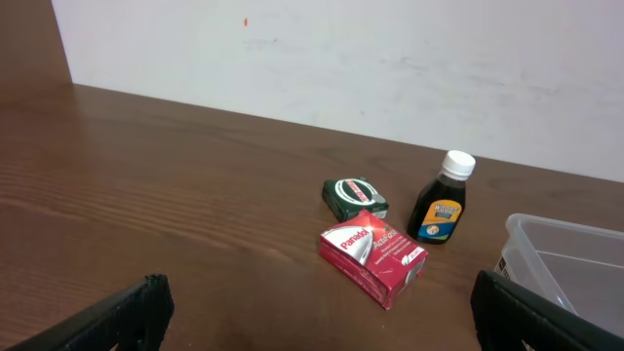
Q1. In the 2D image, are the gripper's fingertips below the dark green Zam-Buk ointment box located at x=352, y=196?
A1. Yes.

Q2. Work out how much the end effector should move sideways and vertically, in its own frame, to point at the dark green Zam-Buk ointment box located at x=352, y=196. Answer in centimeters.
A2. Right: 4.6 centimeters, down: 12.1 centimeters.

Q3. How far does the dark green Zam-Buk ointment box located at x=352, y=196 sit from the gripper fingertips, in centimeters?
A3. ~29.7 centimeters.

